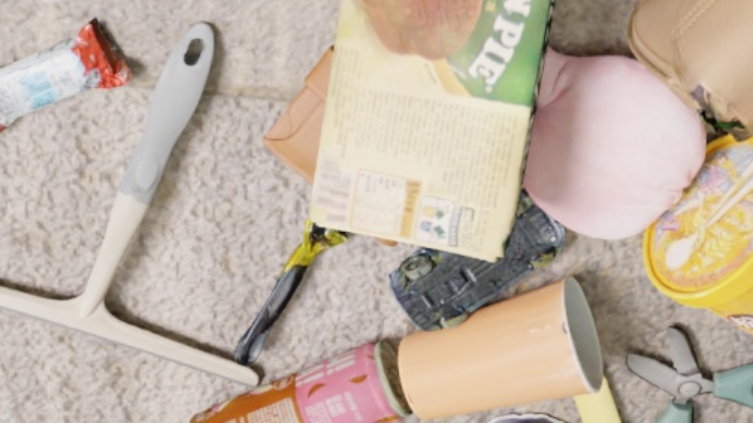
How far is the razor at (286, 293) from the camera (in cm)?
89.6
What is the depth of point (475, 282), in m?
0.881
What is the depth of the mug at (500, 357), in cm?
91.3
